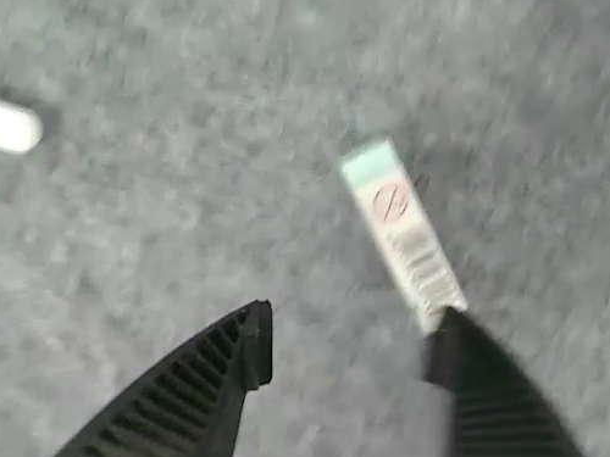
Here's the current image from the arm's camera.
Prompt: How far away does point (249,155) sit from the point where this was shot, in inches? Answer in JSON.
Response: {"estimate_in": 6.8}

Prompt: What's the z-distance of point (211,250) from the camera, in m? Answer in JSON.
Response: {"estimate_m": 0.178}

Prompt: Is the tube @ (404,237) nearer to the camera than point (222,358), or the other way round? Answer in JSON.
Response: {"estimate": "point (222,358)"}

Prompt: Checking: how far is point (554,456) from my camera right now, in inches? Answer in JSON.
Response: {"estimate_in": 3.2}

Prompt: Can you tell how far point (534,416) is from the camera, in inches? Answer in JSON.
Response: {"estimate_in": 3.5}

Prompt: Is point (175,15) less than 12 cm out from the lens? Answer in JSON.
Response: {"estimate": false}

